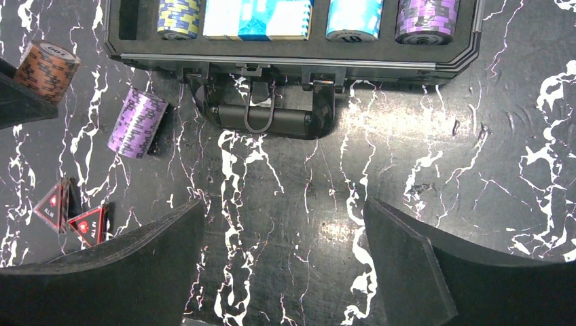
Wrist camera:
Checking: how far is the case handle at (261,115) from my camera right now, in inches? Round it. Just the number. 11
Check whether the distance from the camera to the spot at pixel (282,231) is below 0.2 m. No
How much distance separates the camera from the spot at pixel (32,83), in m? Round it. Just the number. 0.27
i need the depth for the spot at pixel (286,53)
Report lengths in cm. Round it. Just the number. 24
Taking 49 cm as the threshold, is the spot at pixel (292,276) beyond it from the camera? No
